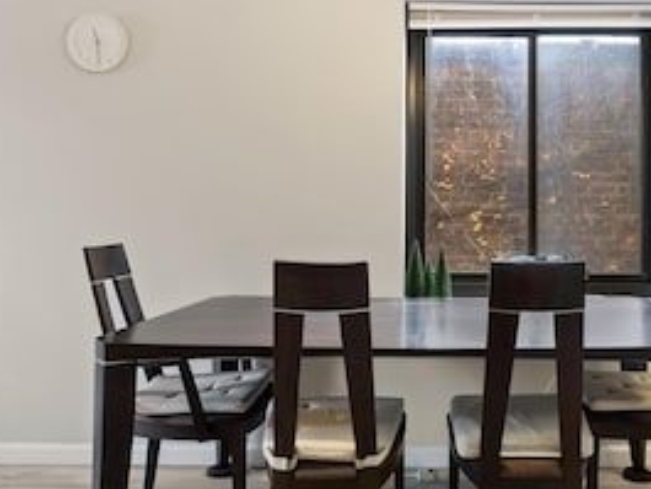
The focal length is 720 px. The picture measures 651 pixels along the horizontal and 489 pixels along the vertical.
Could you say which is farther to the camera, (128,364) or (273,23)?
(273,23)

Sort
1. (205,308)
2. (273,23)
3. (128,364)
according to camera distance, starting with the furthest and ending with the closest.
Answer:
(273,23)
(205,308)
(128,364)

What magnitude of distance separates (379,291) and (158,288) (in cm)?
98

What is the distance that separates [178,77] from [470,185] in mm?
1418

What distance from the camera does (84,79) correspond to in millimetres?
3368

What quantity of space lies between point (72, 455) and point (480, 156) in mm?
2262

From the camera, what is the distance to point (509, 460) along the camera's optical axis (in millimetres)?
1869

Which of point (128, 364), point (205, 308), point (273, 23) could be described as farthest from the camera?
point (273, 23)

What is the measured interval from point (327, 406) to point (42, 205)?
1.84m

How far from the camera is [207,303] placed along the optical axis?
2832 millimetres

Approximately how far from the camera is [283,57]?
10.6 feet

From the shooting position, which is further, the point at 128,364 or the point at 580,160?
the point at 580,160

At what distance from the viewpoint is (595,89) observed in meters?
3.30

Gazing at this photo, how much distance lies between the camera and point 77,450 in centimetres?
341

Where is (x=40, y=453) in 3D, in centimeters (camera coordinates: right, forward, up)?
(-121, 343, -90)

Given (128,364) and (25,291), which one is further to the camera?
(25,291)

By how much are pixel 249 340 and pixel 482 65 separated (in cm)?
198

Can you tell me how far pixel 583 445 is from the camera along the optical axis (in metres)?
1.89

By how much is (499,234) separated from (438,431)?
95 cm

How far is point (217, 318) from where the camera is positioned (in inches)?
97.2

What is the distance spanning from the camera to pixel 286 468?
193 cm

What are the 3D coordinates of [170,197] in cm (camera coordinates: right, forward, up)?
(-66, 333, 21)

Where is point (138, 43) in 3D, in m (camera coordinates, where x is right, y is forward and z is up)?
(-0.80, 3.33, 0.90)
